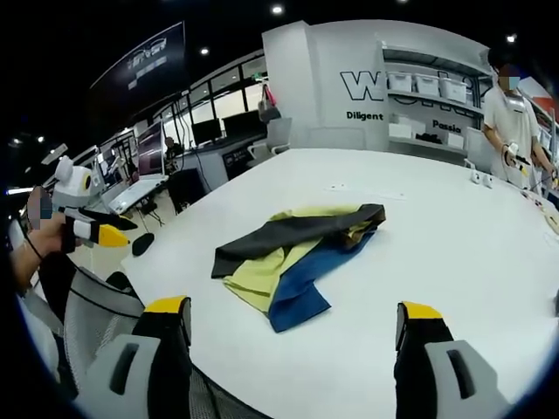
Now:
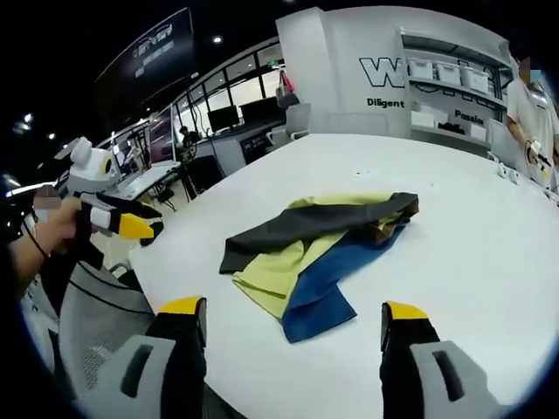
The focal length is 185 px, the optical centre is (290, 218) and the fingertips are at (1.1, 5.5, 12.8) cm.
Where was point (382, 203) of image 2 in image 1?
[351, 214]
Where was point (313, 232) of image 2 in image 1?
[292, 240]
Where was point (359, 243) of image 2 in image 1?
[332, 249]
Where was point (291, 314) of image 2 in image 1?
[275, 309]
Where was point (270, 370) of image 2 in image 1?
[260, 357]
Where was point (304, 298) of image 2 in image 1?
[285, 295]
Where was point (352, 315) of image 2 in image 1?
[326, 307]
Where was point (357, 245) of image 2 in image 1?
[330, 250]
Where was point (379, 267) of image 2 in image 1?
[350, 268]
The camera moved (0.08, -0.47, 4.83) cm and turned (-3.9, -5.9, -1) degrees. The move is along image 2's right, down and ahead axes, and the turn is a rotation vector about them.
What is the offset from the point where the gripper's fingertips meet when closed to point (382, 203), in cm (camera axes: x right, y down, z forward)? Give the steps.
Match in image 1: (351, 214)
Lens distortion: small
Without the rotation = (351, 214) rotated by (3.9, 5.9, 1) degrees = (373, 202)
Disparity in x = 373 − 382 = -9 px, too small to triangulate
Depth by eye ≈ 28.2 cm
Right of the camera ≈ 15.4 cm
Down from the camera ≈ -2.5 cm
Offset = (right, down, depth) − fingertips = (15.4, -2.5, 28.2) − (1.1, 5.5, 12.8) = (14.3, -8.0, 15.4) cm
If I closed now, would that point be between the fingertips? no
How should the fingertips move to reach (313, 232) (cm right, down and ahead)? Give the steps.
Match in image 1: (292, 240)
Lens distortion: small
Without the rotation = (292, 240) rotated by (3.9, 5.9, 1) degrees = (311, 228)
Disparity in y = 228 − 232 = -4 px, too small to triangulate
Depth by eye ≈ 28.8 cm
Right of the camera = (x − centre x) × depth ÷ focal length = (313 − 290) × 28.8 ÷ 185 = 3.6 cm
Down from the camera = (y − centre y) × depth ÷ focal length = (232 − 218) × 28.8 ÷ 185 = 2.2 cm
Offset = (right, down, depth) − fingertips = (3.6, 2.2, 28.8) − (1.1, 5.5, 12.8) = (2.5, -3.3, 16.0) cm
If I closed now, would that point be between the fingertips? no
